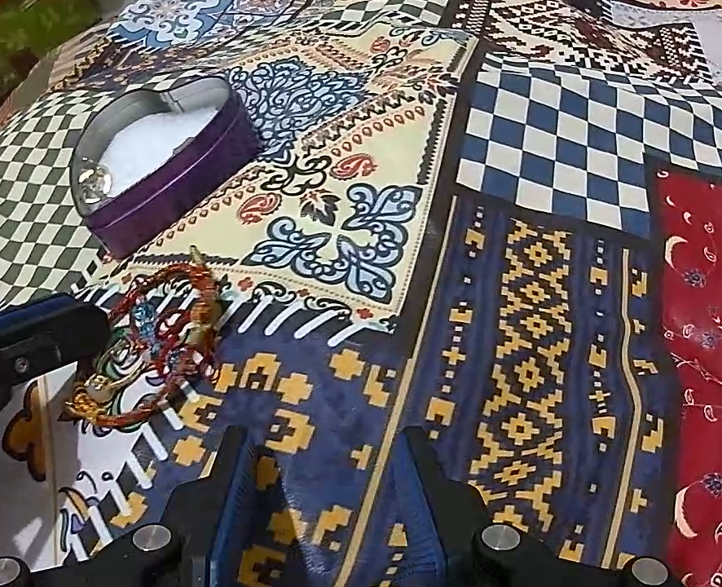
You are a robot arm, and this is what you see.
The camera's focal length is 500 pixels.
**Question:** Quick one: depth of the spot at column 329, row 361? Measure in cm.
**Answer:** That's 14.0 cm.

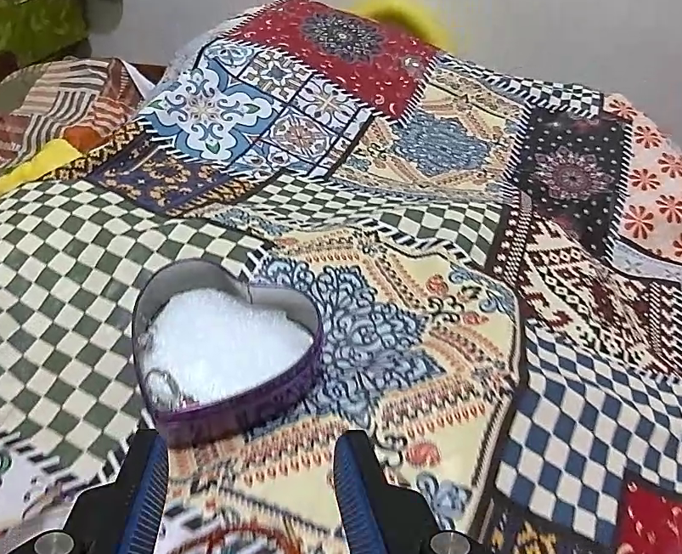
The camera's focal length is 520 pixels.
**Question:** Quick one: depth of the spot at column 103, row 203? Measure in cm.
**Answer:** That's 35.0 cm.

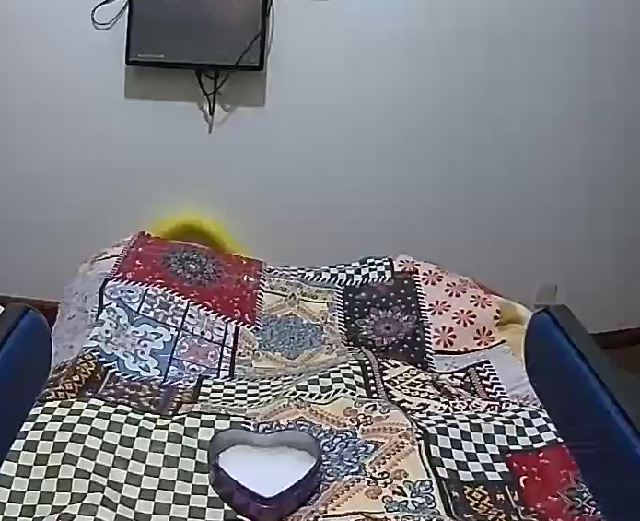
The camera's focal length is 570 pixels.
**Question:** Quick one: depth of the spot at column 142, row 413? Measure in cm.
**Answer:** That's 56.6 cm.

